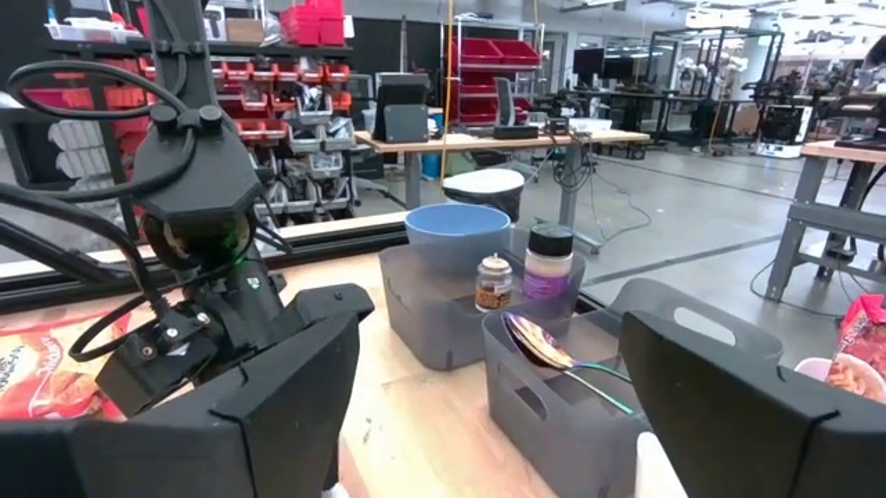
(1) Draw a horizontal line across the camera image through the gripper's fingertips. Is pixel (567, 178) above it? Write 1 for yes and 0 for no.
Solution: 1
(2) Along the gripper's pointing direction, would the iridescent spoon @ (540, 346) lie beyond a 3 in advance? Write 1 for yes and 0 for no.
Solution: 1
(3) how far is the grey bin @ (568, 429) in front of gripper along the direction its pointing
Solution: 4.7 in
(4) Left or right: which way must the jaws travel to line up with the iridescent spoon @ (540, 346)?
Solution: right
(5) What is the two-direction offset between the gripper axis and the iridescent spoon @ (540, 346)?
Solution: right by 2.6 in, then down by 5.7 in
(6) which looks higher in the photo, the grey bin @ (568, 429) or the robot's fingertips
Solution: the robot's fingertips
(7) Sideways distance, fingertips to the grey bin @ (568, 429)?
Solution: right by 2.5 in
